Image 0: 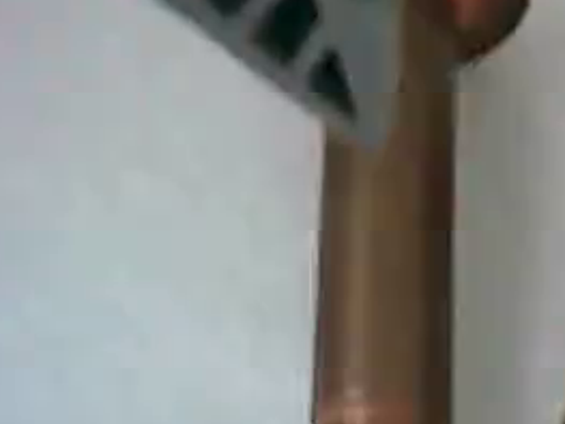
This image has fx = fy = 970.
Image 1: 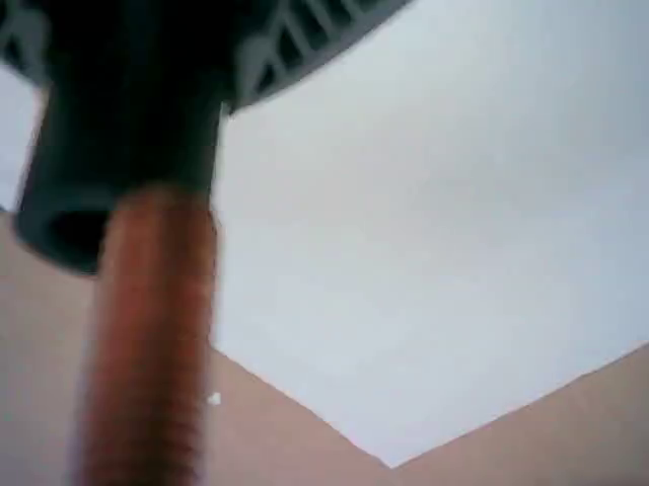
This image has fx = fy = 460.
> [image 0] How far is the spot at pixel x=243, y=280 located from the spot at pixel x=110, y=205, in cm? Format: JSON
{"result_cm": 2.5}
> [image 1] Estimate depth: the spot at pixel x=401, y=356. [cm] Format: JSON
{"result_cm": 30.0}
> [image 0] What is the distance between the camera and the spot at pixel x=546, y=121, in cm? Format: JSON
{"result_cm": 15.5}
